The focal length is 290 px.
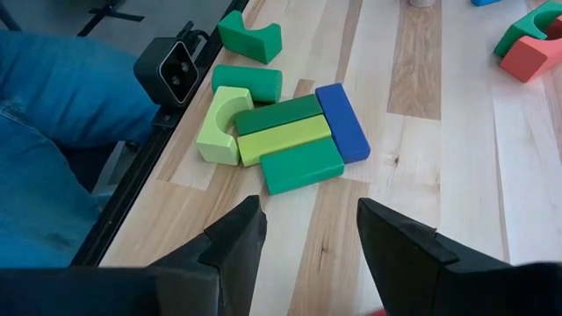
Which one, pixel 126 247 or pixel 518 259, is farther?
pixel 126 247

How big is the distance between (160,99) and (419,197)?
0.232 meters

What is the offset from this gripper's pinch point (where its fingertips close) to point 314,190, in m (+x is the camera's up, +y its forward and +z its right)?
(-0.005, 0.113, 0.012)

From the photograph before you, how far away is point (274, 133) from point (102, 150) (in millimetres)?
666

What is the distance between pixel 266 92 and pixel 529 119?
226 mm

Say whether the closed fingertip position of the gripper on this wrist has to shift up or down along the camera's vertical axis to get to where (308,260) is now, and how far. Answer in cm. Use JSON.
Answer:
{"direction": "down", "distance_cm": 5.1}

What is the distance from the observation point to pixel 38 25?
1.885m

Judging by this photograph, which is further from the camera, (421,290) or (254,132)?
(254,132)

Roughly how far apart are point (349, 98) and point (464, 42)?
144 mm

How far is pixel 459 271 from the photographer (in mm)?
55

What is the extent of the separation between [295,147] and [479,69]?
0.658ft

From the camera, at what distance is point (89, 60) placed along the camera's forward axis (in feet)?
2.055

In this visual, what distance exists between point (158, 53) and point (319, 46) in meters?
0.162

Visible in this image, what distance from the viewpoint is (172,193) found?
0.756 feet

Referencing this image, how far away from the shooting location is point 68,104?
1.971 ft

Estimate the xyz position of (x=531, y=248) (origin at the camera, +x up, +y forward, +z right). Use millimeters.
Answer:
(-59, 188, 165)

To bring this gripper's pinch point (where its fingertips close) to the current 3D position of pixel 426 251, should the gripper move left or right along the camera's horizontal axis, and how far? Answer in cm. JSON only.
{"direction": "right", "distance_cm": 2.1}

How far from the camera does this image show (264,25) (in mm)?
333

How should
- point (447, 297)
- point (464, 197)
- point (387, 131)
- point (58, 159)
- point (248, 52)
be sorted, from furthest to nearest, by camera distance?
point (58, 159), point (248, 52), point (387, 131), point (464, 197), point (447, 297)

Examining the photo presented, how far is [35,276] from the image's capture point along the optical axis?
0.114 feet

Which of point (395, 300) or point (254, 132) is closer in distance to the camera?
point (395, 300)

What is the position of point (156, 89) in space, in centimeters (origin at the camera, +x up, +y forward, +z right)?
(6.0, 24.4, -11.1)

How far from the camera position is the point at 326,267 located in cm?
19.3

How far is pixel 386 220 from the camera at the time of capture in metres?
0.082

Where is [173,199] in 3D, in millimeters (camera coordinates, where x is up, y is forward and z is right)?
(-32, 227, -90)

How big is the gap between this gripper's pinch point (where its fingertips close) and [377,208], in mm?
25

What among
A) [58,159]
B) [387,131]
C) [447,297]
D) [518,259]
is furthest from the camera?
[58,159]
